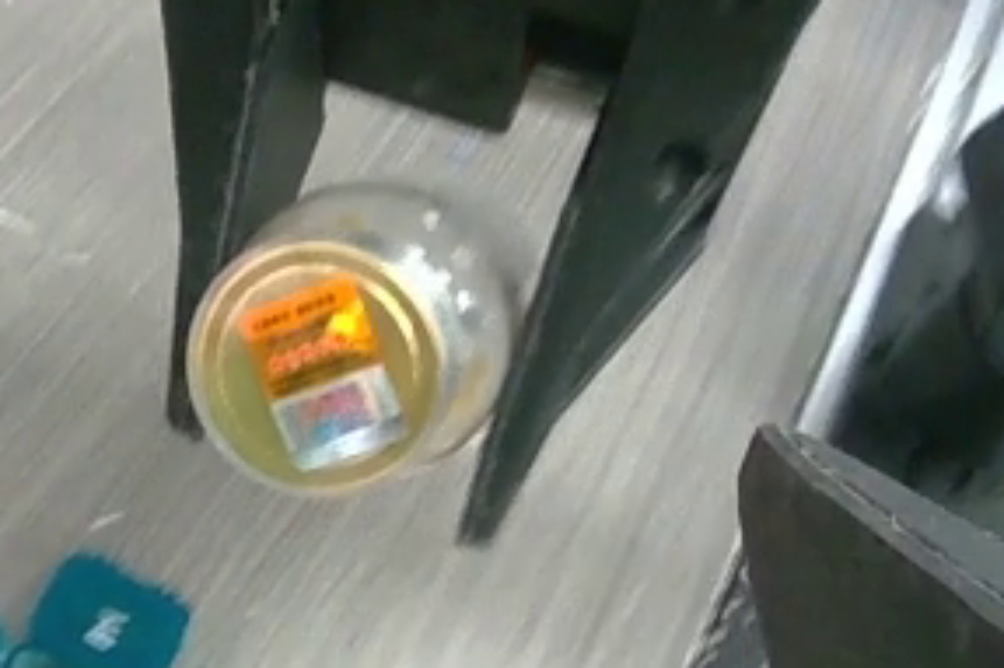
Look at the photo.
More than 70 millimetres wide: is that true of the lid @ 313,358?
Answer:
No
